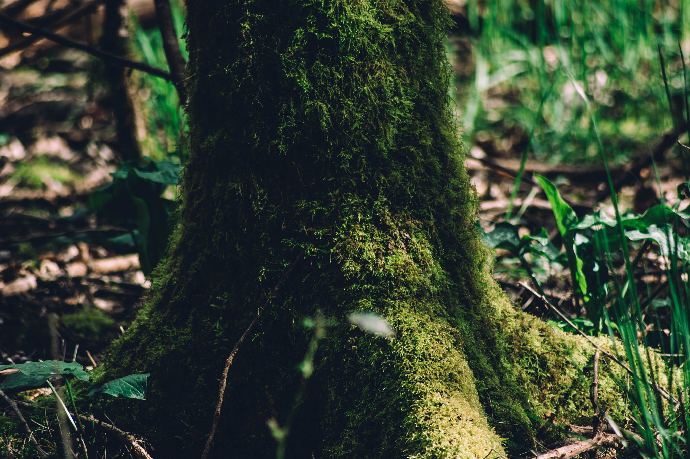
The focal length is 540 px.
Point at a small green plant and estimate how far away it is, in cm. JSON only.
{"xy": [140, 205], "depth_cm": 81.4}
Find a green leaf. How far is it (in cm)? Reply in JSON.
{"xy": [566, 232], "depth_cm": 71.9}
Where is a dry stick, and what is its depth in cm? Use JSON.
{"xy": [593, 344], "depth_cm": 56.1}
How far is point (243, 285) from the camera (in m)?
0.608
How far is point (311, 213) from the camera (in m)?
0.586
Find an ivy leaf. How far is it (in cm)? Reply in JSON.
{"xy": [122, 387], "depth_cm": 54.3}
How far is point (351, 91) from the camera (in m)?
0.579
